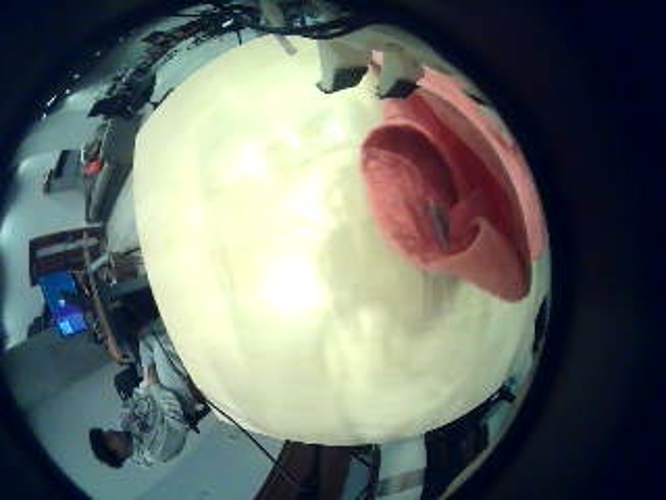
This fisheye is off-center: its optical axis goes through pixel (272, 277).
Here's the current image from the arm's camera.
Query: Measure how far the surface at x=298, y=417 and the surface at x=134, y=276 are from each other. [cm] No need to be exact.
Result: 254 centimetres
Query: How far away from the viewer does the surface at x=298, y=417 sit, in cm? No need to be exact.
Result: 19 centimetres
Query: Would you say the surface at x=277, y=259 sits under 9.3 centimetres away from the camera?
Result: no
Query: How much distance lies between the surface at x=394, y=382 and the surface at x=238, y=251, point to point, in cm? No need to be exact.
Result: 23 centimetres
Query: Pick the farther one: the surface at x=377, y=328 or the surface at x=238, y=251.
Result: the surface at x=238, y=251
